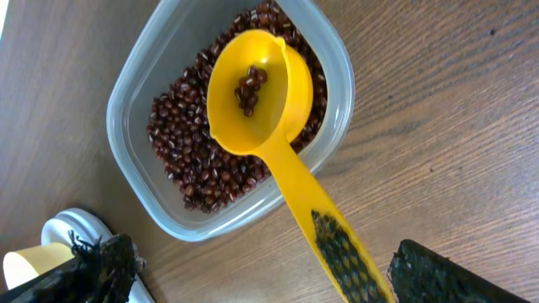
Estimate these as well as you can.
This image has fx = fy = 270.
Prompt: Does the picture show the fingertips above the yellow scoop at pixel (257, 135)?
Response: No.

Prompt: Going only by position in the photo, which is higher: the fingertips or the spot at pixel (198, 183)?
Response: In the photo, the spot at pixel (198, 183) appears higher than the fingertips.

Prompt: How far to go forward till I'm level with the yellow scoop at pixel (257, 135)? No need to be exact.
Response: Close to 9 centimetres.

